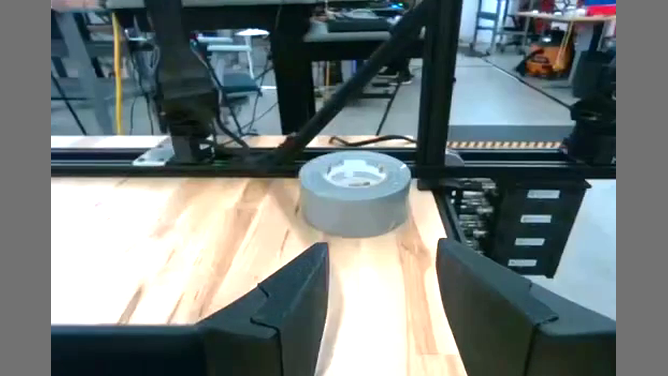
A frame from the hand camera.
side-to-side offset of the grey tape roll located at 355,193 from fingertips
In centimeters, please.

Left: 1.1 cm

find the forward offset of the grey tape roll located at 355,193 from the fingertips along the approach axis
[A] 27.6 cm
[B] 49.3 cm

[A]

